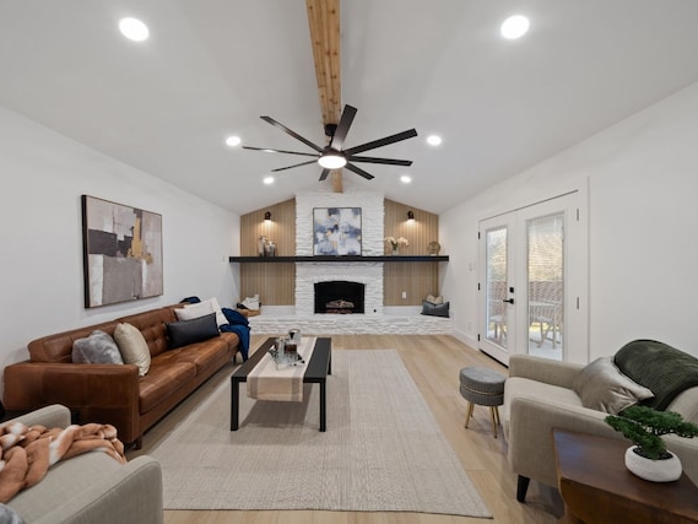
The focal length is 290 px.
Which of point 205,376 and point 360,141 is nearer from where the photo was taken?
point 205,376

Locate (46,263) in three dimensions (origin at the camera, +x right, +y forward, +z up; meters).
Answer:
(-2.44, 2.25, -0.01)

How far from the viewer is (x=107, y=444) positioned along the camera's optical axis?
1405mm

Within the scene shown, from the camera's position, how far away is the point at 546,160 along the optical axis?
3.27 metres

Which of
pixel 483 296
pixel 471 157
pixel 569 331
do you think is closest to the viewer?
pixel 569 331

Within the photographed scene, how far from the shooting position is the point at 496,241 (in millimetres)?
4327

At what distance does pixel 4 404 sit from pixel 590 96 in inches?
188

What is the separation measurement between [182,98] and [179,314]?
8.05 ft

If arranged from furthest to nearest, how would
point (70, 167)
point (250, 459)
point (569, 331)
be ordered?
point (569, 331)
point (70, 167)
point (250, 459)

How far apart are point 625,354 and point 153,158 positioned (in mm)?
4607

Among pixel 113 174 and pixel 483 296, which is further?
pixel 483 296

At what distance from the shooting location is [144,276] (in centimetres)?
336

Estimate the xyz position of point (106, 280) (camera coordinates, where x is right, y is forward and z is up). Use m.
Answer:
(-2.42, 2.81, -0.18)

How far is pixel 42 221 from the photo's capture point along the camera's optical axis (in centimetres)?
222

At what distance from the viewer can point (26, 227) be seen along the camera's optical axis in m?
2.11

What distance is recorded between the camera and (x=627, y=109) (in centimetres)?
228

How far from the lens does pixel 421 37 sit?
199cm

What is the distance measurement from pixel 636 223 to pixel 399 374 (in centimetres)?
265

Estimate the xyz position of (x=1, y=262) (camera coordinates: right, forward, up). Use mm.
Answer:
(-2439, 1948, -1)

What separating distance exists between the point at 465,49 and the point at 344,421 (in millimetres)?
2991

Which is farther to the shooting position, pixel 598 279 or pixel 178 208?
pixel 178 208

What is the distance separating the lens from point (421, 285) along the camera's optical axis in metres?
6.63

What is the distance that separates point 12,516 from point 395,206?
6.50m
